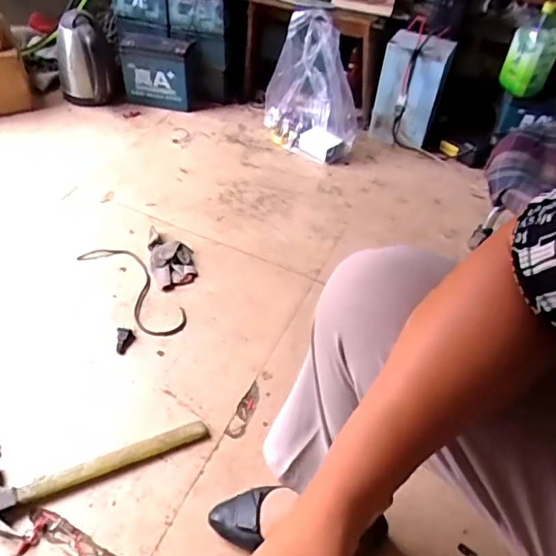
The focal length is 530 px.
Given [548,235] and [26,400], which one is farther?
[26,400]

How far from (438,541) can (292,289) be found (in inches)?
20.32

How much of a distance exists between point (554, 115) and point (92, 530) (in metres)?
1.387

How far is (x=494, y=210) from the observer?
3.782ft

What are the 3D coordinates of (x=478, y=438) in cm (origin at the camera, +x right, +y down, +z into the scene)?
(14.8, 11.8, 38.7)

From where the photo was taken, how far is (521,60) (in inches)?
51.23

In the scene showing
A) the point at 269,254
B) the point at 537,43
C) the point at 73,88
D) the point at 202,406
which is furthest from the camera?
the point at 73,88

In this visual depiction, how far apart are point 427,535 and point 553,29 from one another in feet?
3.986

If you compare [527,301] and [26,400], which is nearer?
[527,301]

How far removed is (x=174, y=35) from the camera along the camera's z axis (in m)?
1.477

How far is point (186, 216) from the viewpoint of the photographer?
1.206m

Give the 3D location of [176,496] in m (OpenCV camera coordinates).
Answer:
(-0.149, 0.321, 0.777)

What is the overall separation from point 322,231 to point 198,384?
0.483 meters

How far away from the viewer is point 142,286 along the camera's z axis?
1.038 metres

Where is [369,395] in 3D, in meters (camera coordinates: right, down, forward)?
(0.061, 0.078, 0.352)

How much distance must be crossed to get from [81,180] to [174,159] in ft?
0.753

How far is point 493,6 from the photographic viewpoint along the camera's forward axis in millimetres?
1530

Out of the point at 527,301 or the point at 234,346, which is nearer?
the point at 527,301

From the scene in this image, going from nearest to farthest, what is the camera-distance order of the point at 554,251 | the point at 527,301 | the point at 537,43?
the point at 554,251, the point at 527,301, the point at 537,43

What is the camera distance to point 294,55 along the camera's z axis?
1.358m

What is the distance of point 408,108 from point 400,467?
1249 millimetres

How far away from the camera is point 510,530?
1.365 feet

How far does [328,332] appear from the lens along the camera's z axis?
452mm
